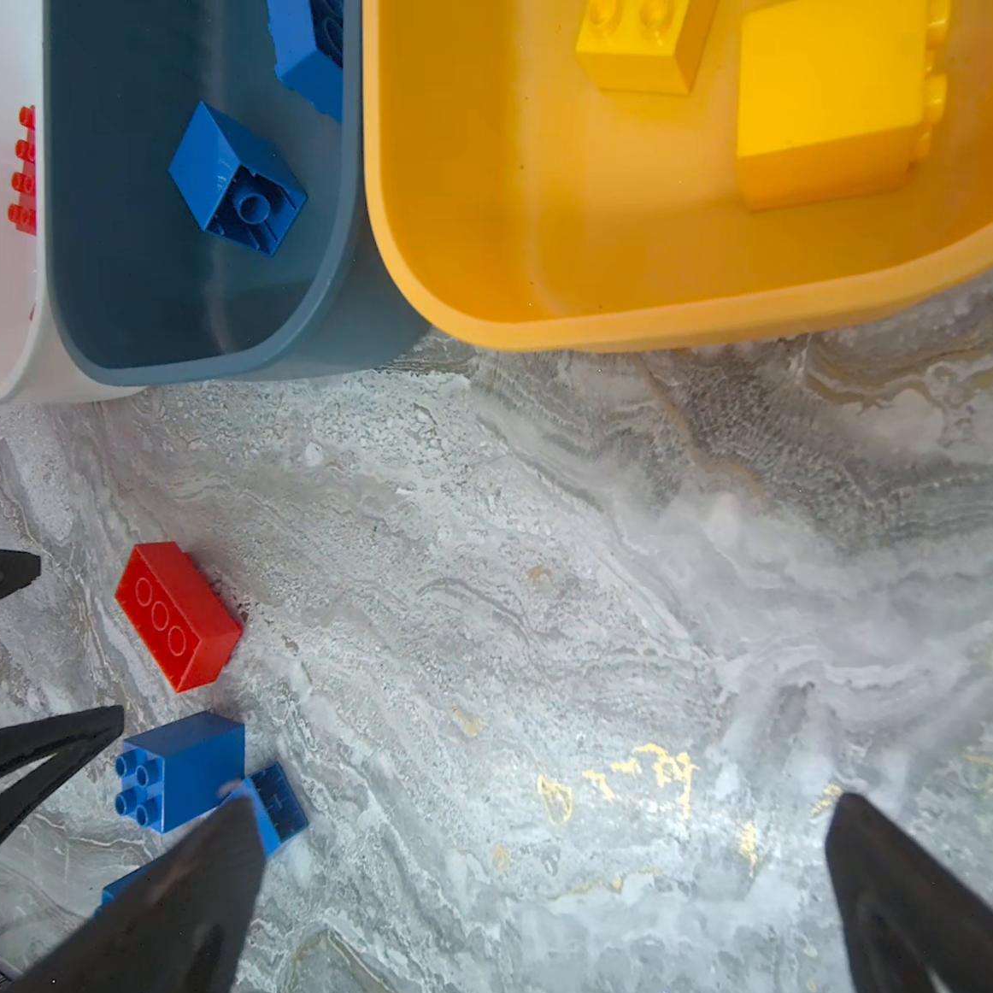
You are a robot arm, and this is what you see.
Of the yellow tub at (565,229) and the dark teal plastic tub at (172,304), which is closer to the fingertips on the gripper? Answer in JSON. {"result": "yellow tub"}
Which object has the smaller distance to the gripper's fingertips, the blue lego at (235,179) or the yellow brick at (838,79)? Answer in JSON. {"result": "yellow brick"}
